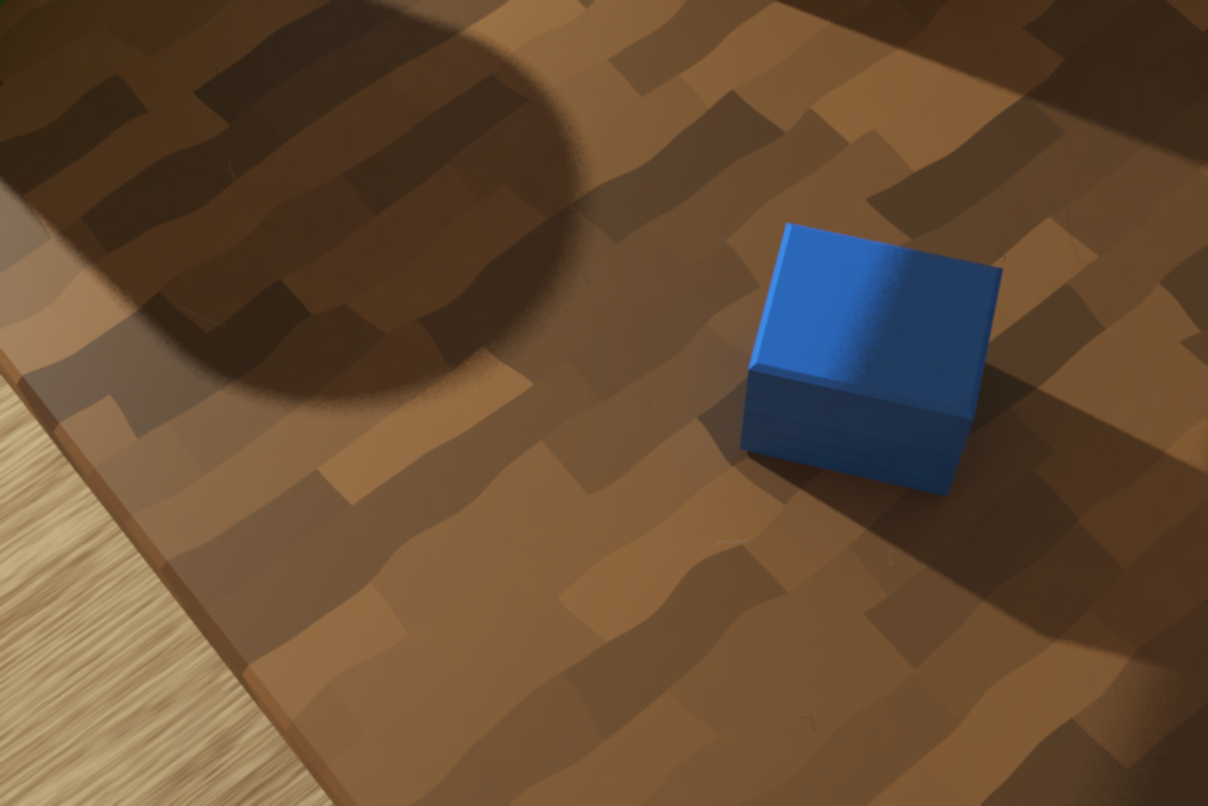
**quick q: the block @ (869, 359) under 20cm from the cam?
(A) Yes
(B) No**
(B)

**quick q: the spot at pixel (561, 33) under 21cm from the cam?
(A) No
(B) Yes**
(A)

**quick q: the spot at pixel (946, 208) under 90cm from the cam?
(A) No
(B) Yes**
(B)

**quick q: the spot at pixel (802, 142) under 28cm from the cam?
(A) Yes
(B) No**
(B)

